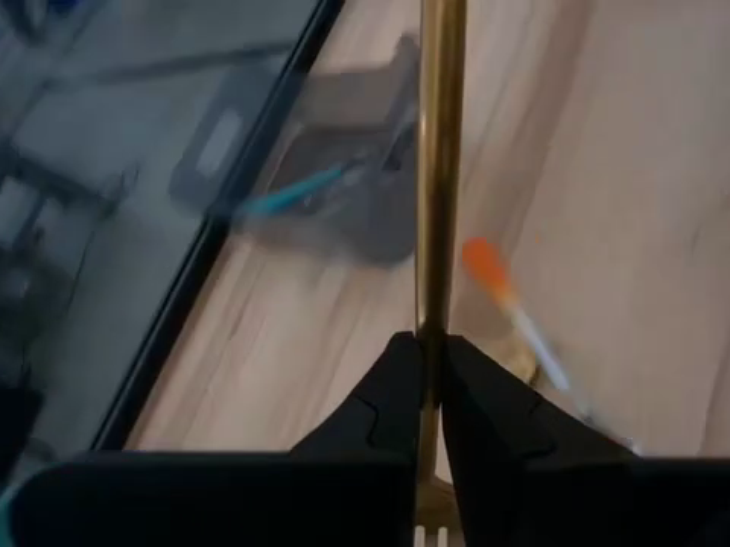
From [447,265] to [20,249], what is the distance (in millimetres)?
2986

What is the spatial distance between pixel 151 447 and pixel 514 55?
1.359ft

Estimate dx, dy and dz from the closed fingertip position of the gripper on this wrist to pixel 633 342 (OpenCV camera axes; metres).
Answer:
(0.119, 0.015, 0.130)

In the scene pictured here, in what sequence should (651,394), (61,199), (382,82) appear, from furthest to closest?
(61,199)
(382,82)
(651,394)

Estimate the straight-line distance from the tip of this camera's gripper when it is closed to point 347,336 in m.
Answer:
0.233

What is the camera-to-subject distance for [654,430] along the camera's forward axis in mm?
218

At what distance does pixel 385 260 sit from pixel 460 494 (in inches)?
9.84

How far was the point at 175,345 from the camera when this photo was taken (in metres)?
0.434

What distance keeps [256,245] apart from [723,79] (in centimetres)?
35.1

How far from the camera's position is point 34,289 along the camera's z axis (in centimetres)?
259.1

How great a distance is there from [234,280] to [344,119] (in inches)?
6.57

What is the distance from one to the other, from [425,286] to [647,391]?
18.8 cm

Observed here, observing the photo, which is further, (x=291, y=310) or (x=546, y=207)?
(x=291, y=310)

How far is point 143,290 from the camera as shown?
2066mm

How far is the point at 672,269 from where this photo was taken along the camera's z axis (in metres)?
0.243

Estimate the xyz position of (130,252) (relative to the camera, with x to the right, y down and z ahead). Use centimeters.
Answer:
(-104.6, -9.1, 225.2)

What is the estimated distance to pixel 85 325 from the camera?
218.4cm

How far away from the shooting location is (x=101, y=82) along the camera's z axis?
338.7cm

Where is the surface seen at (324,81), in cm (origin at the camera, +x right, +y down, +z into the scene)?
(-3.1, -15.1, 38.9)

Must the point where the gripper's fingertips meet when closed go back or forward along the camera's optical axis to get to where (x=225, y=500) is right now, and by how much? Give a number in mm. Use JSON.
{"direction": "back", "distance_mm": 74}

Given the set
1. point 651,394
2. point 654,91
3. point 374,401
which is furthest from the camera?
point 654,91

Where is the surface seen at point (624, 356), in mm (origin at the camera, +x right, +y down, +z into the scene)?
(130, 42, 239)

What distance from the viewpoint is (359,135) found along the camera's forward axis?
16.42 inches

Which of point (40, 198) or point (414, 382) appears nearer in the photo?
point (414, 382)

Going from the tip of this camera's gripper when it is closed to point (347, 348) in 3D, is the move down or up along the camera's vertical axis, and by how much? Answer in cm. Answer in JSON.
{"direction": "down", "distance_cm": 3.1}

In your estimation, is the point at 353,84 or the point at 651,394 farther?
the point at 353,84

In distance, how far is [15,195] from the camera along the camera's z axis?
2516mm
